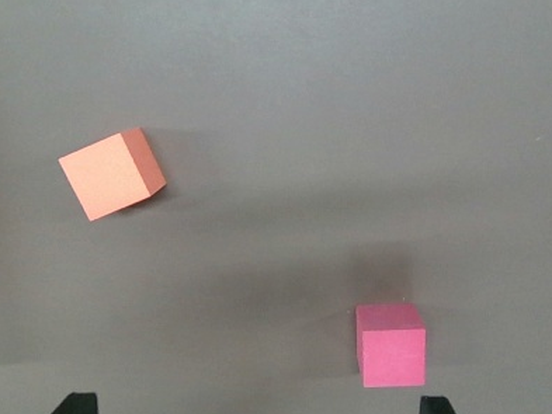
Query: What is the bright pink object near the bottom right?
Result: A cube-shaped block
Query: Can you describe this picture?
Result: Two colored blocks, one orange and one pink, sit apart on a plain gray surface, with dark gripper tips just showing at the bottom edge.
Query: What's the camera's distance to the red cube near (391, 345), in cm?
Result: 50.0
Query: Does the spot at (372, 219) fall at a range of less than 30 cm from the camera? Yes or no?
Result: no
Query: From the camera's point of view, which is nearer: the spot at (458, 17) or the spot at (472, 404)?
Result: spot at (458, 17)
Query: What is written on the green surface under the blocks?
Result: The surface is gray, with no visible writing.
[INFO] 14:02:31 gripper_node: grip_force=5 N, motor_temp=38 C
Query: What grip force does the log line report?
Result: 5 N
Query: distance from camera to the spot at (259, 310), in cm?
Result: 56.0
